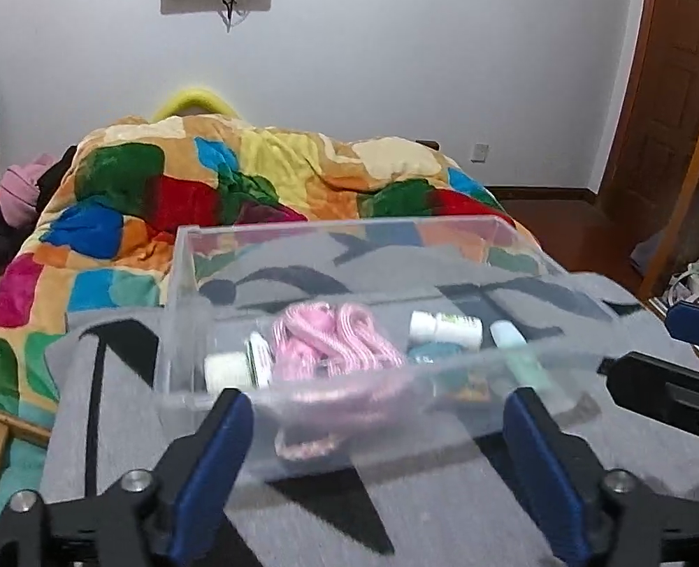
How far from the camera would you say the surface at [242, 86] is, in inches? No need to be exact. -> 60
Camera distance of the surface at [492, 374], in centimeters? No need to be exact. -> 20
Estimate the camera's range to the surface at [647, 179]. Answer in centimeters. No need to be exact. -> 182
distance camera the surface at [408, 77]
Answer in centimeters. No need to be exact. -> 167
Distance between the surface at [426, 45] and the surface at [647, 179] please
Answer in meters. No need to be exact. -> 1.35
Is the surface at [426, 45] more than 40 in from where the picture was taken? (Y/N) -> Y
